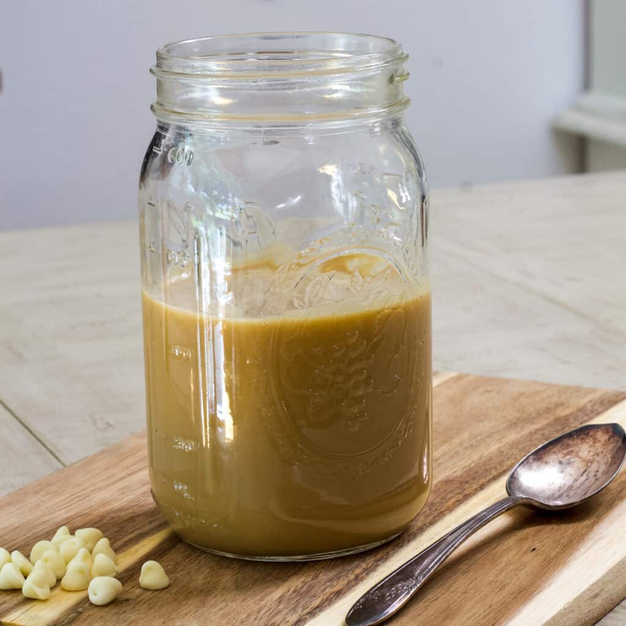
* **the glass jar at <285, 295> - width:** 3.7in.
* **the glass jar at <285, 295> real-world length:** 6.8in.
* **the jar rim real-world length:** 3.3in.
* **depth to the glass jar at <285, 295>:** 19.8in.
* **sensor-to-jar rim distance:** 20.8in.
